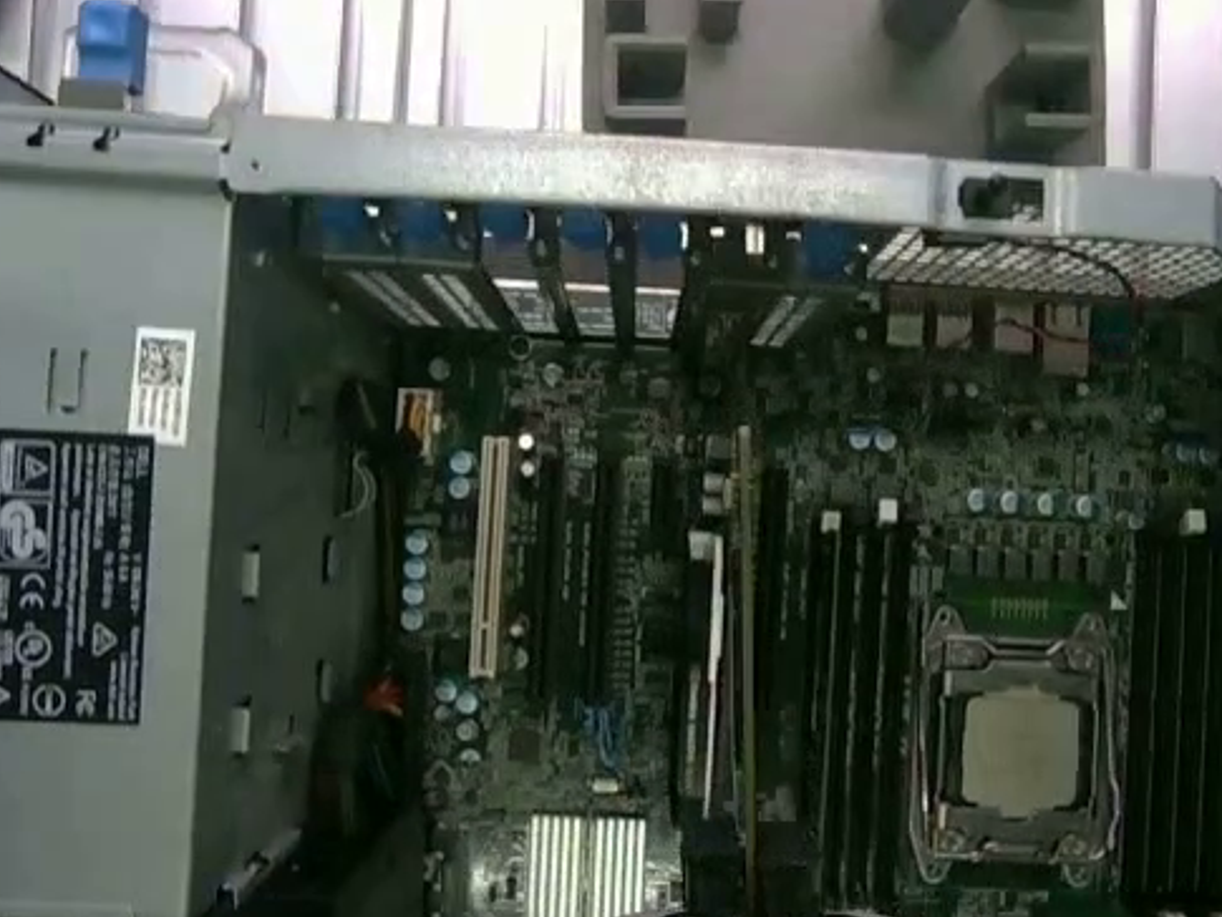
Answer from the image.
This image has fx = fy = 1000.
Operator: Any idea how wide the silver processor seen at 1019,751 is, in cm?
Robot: 4.4 cm
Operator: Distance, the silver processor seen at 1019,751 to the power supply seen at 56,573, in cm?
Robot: 31.1 cm
